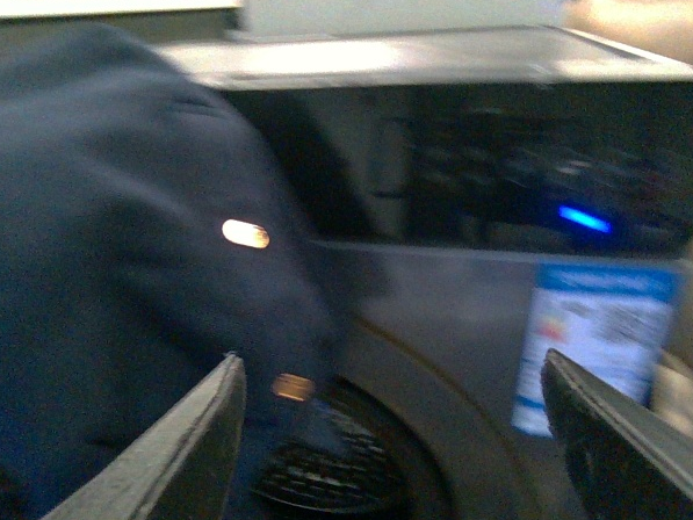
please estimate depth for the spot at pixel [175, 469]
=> 0.069 meters
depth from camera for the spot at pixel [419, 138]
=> 0.233 meters
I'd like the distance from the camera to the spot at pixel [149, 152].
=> 0.188 meters
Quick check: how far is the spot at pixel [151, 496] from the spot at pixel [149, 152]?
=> 0.156 meters
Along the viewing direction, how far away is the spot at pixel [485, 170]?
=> 0.235 meters
